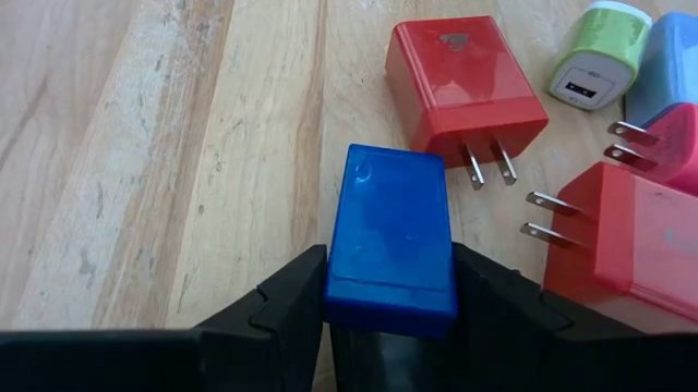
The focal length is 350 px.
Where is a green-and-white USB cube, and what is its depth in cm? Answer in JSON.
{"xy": [599, 68], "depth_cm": 14.1}
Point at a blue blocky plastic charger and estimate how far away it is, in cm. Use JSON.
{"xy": [392, 233], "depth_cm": 9.7}
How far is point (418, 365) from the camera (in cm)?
10.0
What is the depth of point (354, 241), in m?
0.095
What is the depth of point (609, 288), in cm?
10.0
